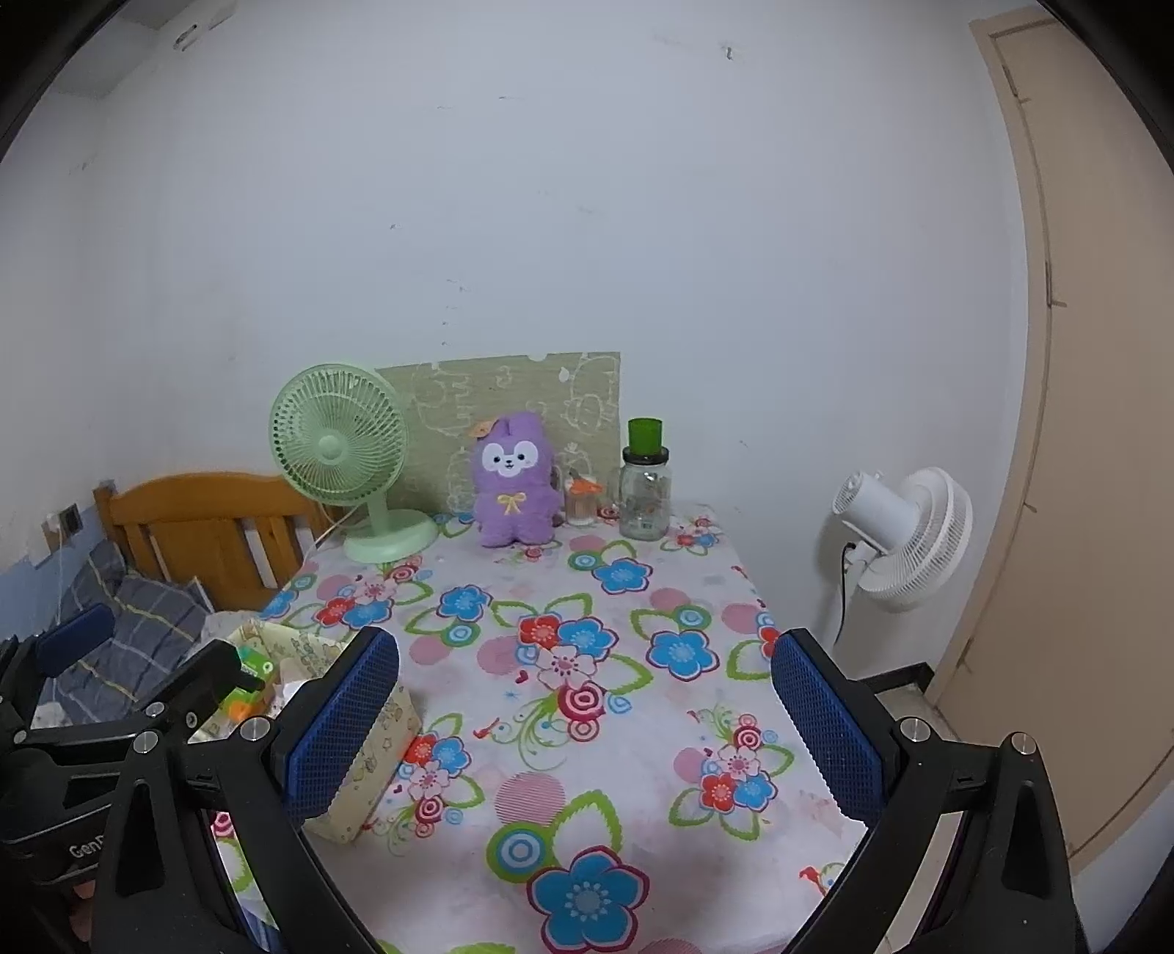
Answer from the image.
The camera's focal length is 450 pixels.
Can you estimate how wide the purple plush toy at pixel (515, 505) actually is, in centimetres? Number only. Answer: 12.6
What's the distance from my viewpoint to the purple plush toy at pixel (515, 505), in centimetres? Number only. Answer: 70.9
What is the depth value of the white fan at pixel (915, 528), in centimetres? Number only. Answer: 66.2
